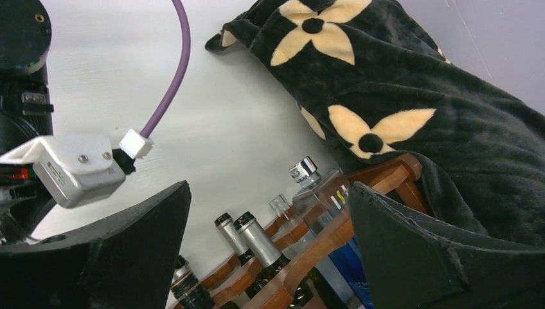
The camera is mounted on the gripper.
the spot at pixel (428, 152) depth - 32.9 cm.
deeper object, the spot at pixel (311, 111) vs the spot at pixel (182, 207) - The spot at pixel (311, 111).
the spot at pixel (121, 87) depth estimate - 48.2 cm.
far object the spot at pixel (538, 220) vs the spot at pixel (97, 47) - The spot at pixel (97, 47).
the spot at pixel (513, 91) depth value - 45.2 cm.
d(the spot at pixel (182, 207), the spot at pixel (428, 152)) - 30.2 cm.
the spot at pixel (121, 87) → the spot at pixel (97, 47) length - 8.5 cm.
